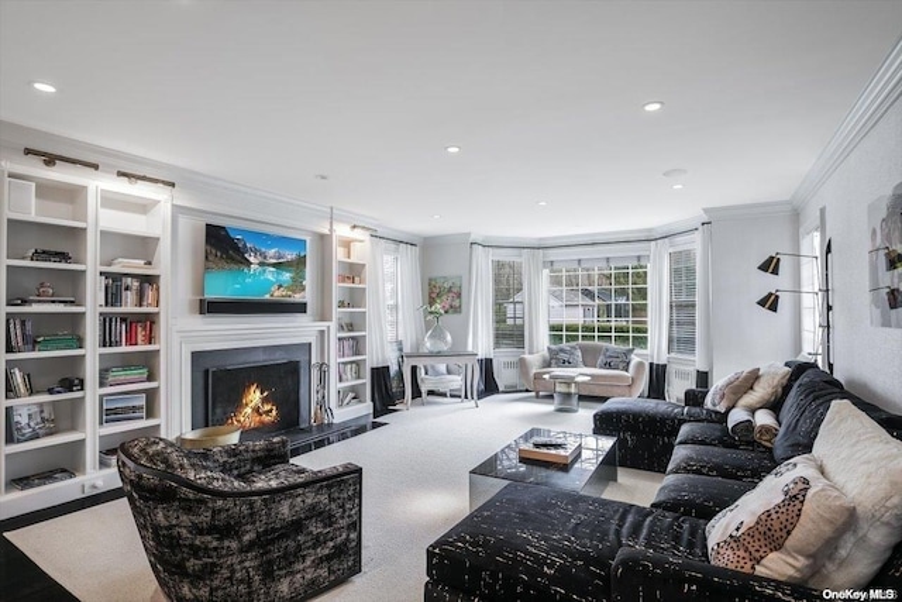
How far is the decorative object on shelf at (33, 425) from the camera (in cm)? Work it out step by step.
Edge pixels: (6, 423), (55, 423)
True size: about 32.8 cm
Size in pixels = 55 - 6 = 49 px
Focal length: about 480 px
Depth = focal length * true size / size in pixels = 480 * 32.8 / 49 = 321.3 cm
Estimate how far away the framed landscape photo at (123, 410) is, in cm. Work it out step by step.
Edge pixels: (100, 410), (146, 406)
True size: about 35.6 cm
Size in pixels = sqrt((146 - 100)^2 + (410 - 406)^2) = 46 px
Depth = focal length * true size / size in pixels = 480 * 35.6 / 46 = 371.5 cm
